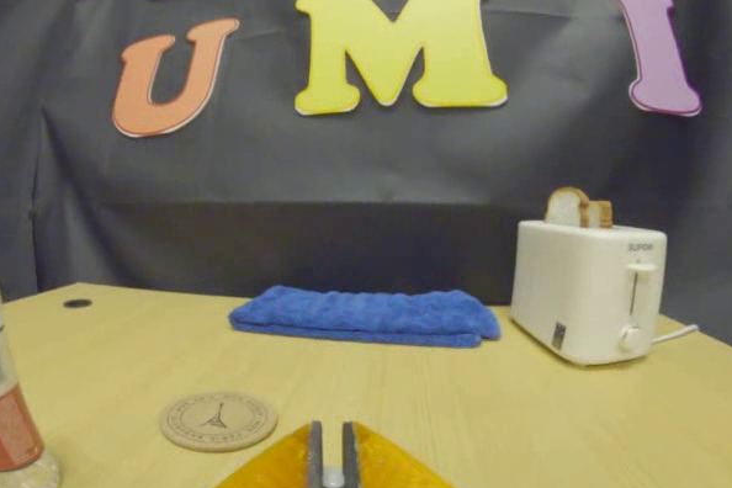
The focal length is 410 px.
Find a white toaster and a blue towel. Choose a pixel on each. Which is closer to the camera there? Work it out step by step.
White toaster: at (587, 269), depth ≈ 37.3 cm
Blue towel: at (439, 318), depth ≈ 55.3 cm
Depths: 37.3 < 55.3
Closer: white toaster
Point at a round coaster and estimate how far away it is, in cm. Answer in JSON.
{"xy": [215, 423], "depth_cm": 29.1}
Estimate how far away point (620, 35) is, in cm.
43.1
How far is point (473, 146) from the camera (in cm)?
59.2
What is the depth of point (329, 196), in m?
0.68
